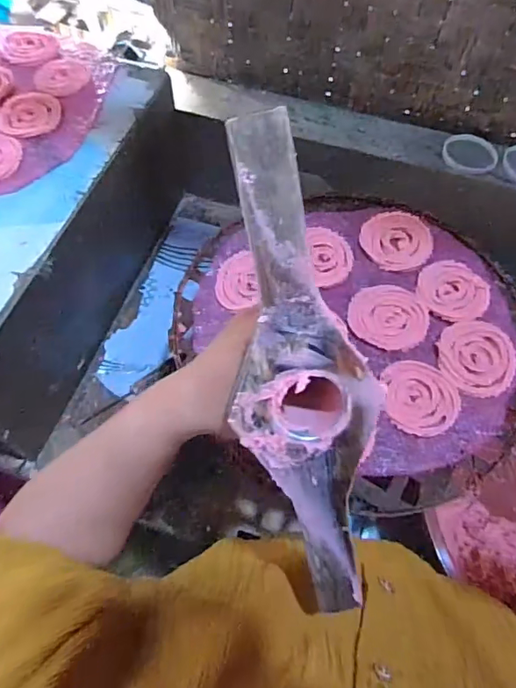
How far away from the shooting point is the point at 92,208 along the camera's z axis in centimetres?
68.8

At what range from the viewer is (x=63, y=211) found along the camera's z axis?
22.44 inches

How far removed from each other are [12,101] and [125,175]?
0.171m

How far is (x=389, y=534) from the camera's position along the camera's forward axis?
2.101 ft

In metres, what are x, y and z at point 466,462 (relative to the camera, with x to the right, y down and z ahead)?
(0.195, 0.110, 0.469)

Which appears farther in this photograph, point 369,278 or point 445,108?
point 445,108

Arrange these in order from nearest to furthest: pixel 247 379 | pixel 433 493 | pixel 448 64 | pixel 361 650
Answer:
pixel 247 379, pixel 361 650, pixel 433 493, pixel 448 64

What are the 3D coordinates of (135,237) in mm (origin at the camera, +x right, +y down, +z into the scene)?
(-197, -173, 778)

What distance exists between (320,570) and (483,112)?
80.4cm

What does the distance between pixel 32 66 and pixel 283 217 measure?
0.662 meters

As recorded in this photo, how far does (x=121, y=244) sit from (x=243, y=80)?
41.4cm

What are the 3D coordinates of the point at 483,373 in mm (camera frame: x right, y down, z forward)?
(231, 29, 508)

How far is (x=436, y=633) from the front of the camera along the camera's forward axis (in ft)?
1.041

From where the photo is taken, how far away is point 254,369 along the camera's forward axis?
23.8 centimetres

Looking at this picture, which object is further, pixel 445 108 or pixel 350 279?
pixel 445 108

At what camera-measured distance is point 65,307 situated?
26.62 inches

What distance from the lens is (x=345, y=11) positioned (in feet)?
2.376

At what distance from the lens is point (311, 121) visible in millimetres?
858

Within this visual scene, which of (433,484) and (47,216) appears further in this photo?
(47,216)

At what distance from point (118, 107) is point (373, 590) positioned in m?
0.630

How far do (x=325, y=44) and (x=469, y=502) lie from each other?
0.729 meters

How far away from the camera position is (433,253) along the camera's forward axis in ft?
1.917

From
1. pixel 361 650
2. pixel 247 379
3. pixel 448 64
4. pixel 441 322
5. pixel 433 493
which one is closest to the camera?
pixel 247 379
